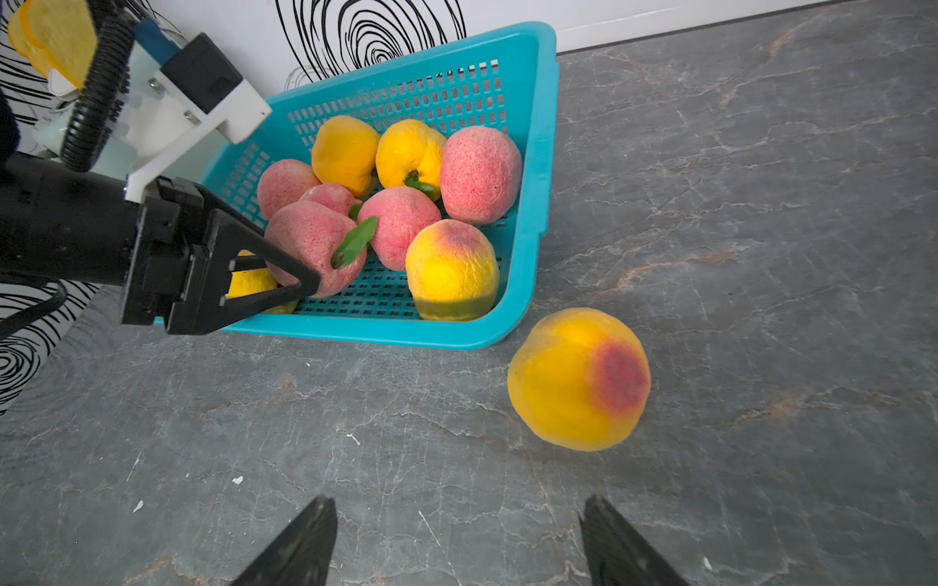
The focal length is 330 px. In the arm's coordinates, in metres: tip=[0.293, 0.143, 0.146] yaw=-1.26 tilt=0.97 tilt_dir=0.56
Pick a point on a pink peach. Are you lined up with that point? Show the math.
Pink peach: pixel (405, 210)
Where the gripper would land if it went straight down: (535, 472)
Error right in the picture ≈ -0.086 m
Error up in the picture ≈ 0.188 m
Picture right, in the arm's axes = (cos(yaw), sin(yaw)) = (cos(-1.26), sin(-1.26)) = (0.306, -0.952)
Picture up, in the arm's axes = (-sin(yaw), cos(yaw)) = (0.952, 0.306)
Move = error right × picture right + error up × picture up = -0.086 × (0.306, -0.952) + 0.188 × (0.952, 0.306) = (0.153, 0.139) m
Target = tip + move = (0.293, 0.143) + (0.153, 0.139) = (0.446, 0.282) m
Distance to move = √(0.153² + 0.139²) = 0.207 m
Lined up (within 0.02 m)? 0.207 ≥ 0.02, so no
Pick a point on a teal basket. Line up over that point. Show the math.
Teal basket: pixel (486, 80)
Where the gripper would land if it went straight down: (535, 472)
Error right in the picture ≈ -0.008 m
Error up in the picture ≈ 0.308 m
Picture right, in the arm's axes = (cos(yaw), sin(yaw)) = (cos(-1.26), sin(-1.26)) = (0.306, -0.952)
Picture up, in the arm's axes = (-sin(yaw), cos(yaw)) = (0.952, 0.306)
Move = error right × picture right + error up × picture up = -0.008 × (0.306, -0.952) + 0.308 × (0.952, 0.306) = (0.291, 0.102) m
Target = tip + move = (0.293, 0.143) + (0.291, 0.102) = (0.584, 0.245) m
Distance to move = √(0.291² + 0.102²) = 0.308 m
Lined up before moving (within 0.02 m)? 0.308 ≥ 0.02, so no
